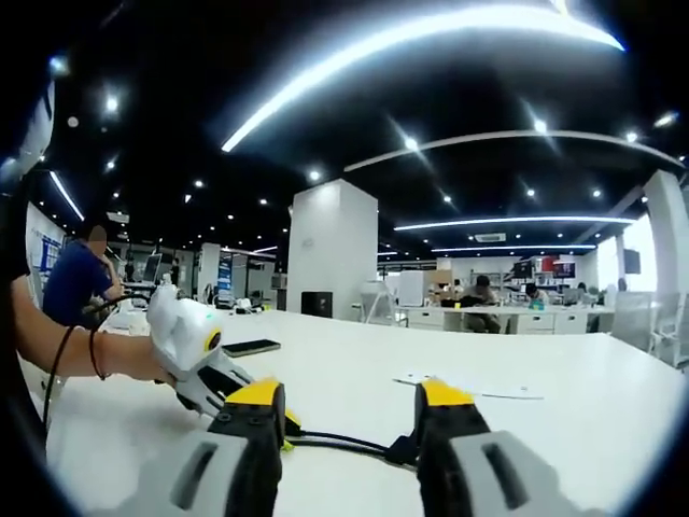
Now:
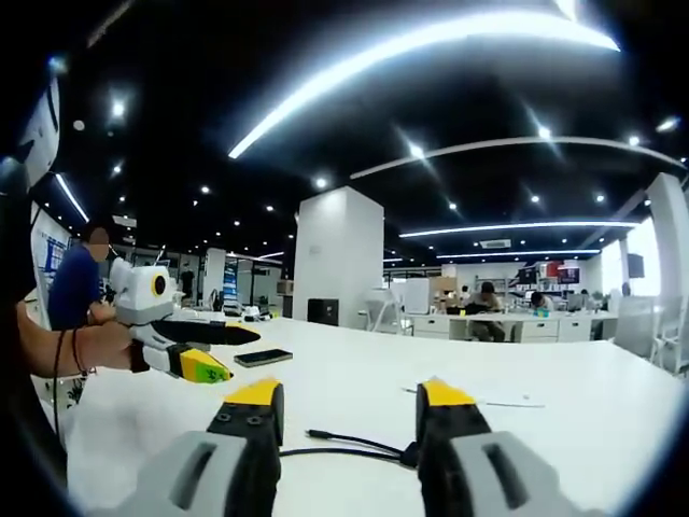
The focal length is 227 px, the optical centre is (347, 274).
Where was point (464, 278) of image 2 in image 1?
[459, 271]
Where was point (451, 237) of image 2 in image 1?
[446, 230]
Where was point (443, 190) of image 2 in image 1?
[437, 183]
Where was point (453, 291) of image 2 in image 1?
[448, 284]
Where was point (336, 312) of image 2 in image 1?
[330, 305]
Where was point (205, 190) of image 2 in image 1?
[198, 184]
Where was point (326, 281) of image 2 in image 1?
[320, 274]
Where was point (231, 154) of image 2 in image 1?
[224, 147]
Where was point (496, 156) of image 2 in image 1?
[492, 150]
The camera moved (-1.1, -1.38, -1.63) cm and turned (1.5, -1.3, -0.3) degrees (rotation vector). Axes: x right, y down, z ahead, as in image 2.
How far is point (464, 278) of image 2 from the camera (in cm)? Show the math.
In image 1: (459, 271)
Lens distortion: too large to triangulate
Depth ≈ 551.8 cm
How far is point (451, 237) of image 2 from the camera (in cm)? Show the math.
In image 1: (446, 230)
Lens distortion: too large to triangulate
Depth ≈ 489.7 cm
